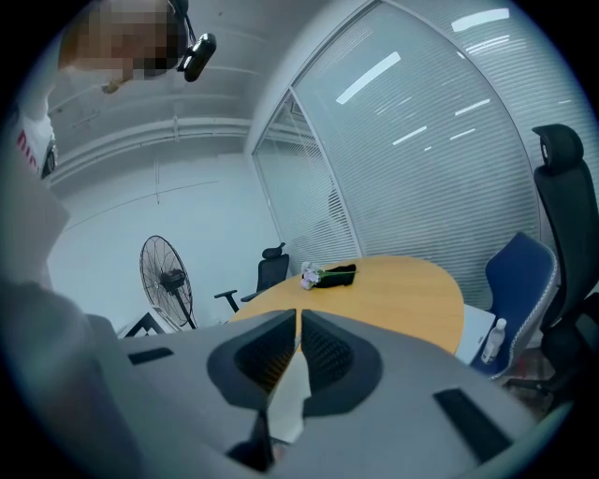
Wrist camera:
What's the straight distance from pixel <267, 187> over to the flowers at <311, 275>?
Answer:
1506mm
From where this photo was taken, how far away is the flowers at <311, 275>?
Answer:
698mm
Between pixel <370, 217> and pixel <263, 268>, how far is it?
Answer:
1274mm
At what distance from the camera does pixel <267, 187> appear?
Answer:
1812mm
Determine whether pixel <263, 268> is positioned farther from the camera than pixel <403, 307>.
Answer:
yes
